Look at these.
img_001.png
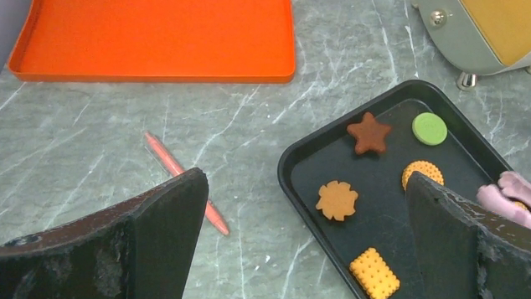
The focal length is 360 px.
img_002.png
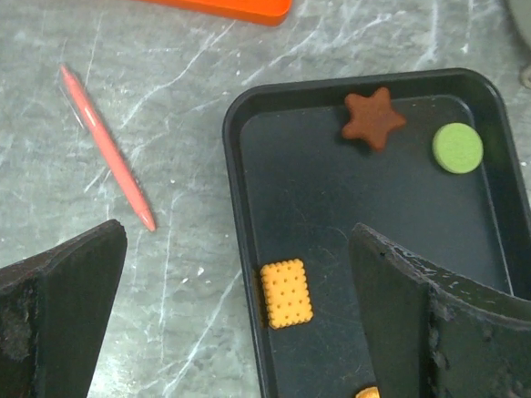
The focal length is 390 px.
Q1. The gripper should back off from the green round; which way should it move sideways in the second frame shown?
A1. left

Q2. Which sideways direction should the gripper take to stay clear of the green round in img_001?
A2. left

